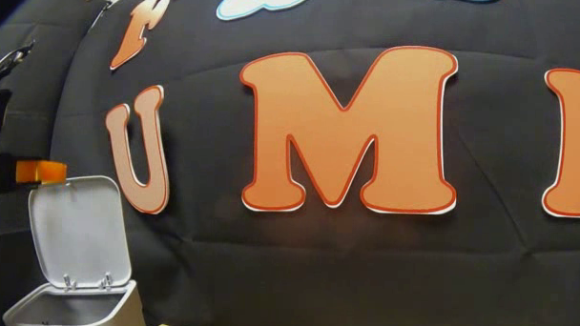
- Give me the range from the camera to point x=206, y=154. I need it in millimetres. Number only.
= 570
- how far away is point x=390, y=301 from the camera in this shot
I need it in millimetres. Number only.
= 447
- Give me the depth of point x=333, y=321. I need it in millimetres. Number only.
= 493
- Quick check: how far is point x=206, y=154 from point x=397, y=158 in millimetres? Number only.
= 346
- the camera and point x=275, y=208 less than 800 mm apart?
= yes
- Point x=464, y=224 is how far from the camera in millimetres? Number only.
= 393
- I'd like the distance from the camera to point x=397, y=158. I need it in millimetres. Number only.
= 424
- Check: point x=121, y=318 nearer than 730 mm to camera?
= yes
